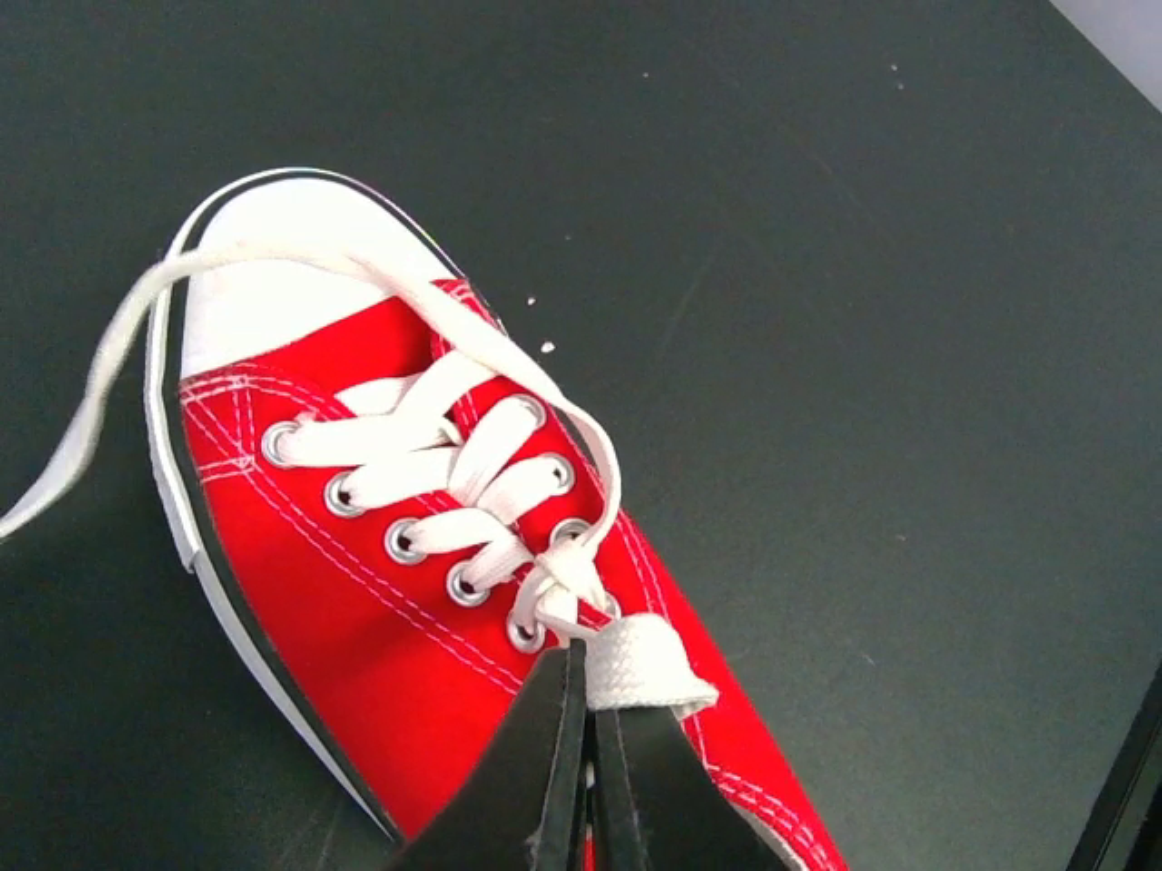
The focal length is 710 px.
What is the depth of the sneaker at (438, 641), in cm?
14.5
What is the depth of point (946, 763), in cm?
21.5
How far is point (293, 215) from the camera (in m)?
0.164
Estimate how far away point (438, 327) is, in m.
0.156
